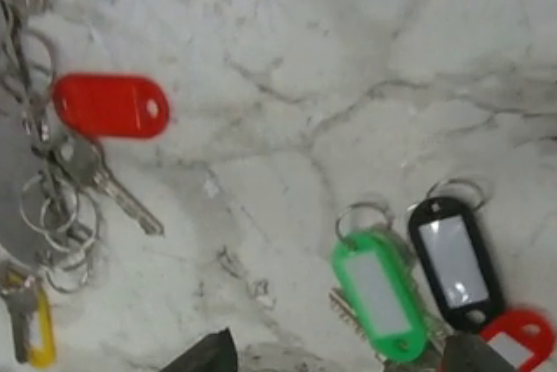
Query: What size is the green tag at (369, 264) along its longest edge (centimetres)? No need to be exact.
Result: 5 centimetres.
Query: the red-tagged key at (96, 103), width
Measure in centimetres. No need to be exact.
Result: 2 centimetres.
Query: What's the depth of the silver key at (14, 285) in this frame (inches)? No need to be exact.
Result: 12 inches.
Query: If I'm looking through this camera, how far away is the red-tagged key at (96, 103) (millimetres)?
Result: 245 millimetres.
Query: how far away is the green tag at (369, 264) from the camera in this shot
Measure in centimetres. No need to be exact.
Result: 23 centimetres.
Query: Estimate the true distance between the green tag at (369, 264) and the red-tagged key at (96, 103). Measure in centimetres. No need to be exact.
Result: 11 centimetres.
